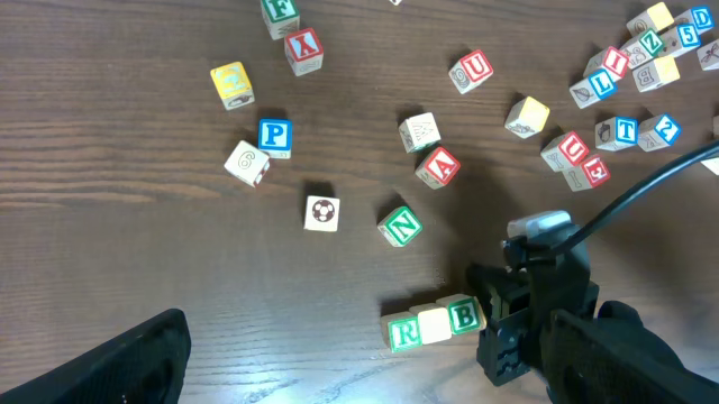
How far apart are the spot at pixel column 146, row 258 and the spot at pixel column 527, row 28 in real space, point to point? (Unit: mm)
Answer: 495
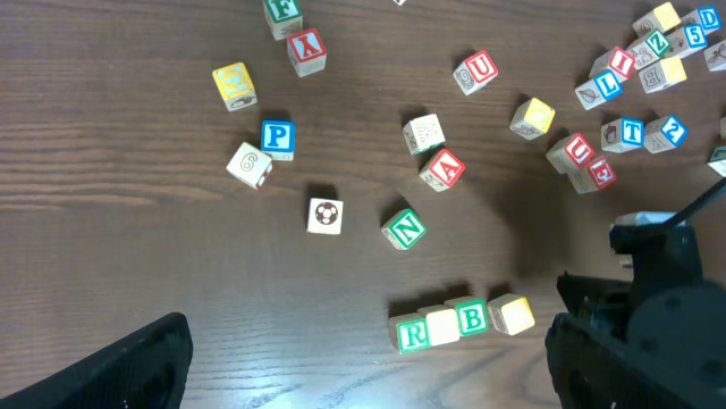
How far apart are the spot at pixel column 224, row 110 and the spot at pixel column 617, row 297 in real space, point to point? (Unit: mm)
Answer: 383
